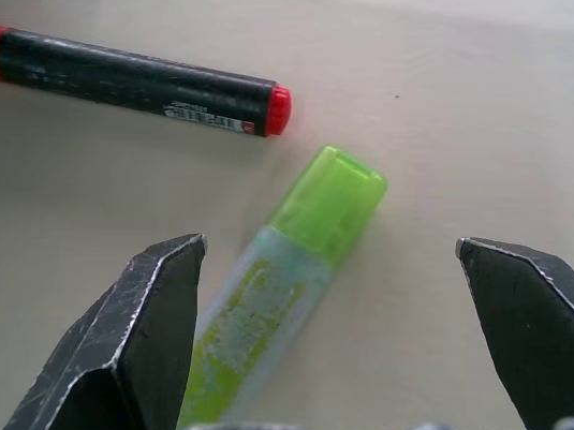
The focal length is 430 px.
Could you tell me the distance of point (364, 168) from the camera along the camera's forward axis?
0.136 m

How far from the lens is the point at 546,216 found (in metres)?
0.142

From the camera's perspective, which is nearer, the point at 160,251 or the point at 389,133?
the point at 160,251

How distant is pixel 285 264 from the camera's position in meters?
0.128

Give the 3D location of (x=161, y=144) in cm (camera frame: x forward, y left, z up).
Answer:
(14.3, 4.2, 2.4)

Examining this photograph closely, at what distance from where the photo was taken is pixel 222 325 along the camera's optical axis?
0.406 ft

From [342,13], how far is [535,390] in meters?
0.144

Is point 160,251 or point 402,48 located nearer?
point 160,251

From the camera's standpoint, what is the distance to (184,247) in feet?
0.293

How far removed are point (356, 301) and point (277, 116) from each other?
0.064 m

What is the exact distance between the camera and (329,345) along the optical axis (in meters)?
0.124

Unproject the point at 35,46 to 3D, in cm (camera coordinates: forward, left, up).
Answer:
(13.6, 8.1, 5.4)

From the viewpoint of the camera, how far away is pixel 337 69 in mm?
155

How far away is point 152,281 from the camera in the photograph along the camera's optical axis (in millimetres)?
72

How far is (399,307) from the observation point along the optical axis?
12.7 cm

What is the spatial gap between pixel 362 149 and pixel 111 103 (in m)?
0.087

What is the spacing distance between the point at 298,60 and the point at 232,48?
0.025 meters

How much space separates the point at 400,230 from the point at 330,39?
0.256 ft

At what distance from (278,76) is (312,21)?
0.094 ft

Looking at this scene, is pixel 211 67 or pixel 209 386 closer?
pixel 209 386

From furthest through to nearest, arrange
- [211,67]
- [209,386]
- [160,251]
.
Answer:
[211,67], [209,386], [160,251]

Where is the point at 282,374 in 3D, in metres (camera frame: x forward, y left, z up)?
(0.121, 0.001, -0.045)

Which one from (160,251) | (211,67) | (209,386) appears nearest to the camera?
(160,251)
